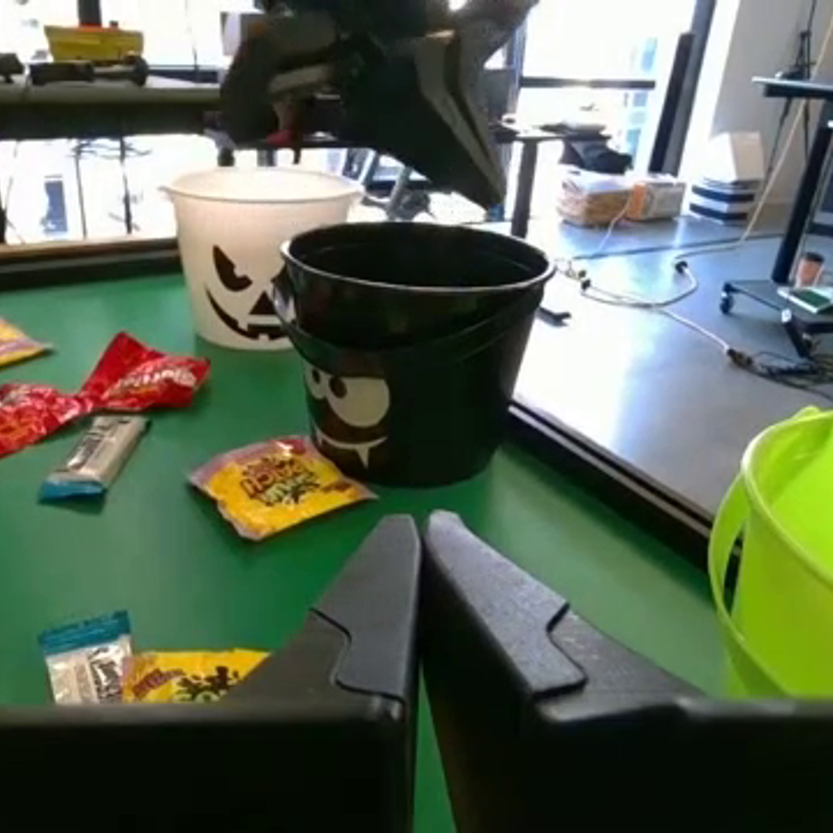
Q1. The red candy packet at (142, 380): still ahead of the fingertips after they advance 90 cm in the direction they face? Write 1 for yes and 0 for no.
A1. 0

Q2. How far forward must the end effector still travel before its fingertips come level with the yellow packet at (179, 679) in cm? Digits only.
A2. 12

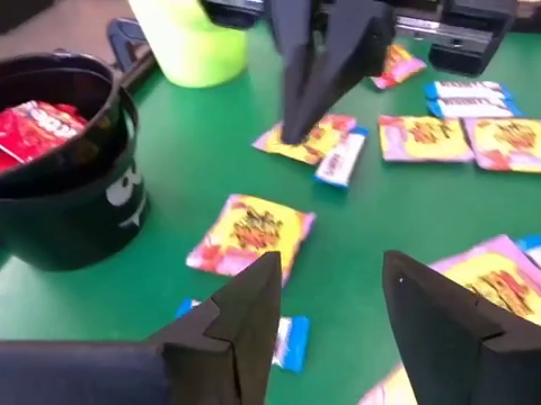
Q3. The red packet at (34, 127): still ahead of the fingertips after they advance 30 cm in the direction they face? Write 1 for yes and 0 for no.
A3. 0

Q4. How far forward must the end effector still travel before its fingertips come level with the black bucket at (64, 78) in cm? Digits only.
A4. 20

